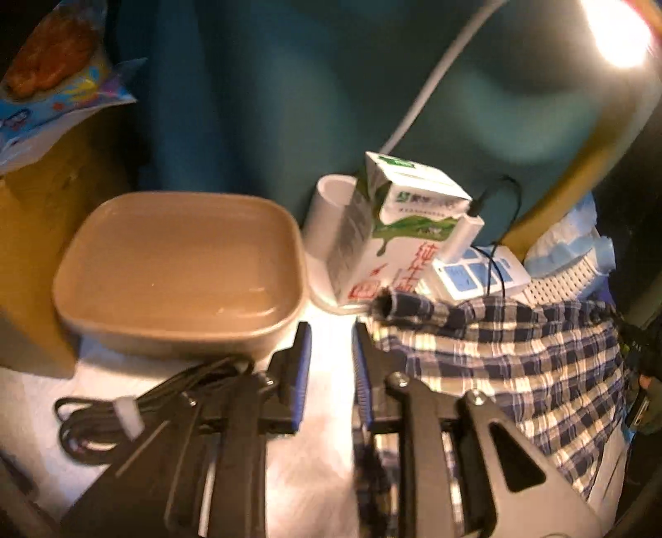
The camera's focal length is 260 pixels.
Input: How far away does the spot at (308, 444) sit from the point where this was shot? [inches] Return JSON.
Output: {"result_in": 4.9}
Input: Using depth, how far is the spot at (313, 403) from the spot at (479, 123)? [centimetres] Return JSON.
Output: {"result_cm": 22.7}
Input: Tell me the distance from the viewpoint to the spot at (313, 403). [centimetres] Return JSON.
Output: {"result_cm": 14.3}
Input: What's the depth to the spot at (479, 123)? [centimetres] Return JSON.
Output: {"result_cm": 14.3}
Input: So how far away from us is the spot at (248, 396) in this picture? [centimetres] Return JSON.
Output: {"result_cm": 6.8}
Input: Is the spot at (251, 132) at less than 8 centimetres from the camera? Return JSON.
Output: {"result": false}
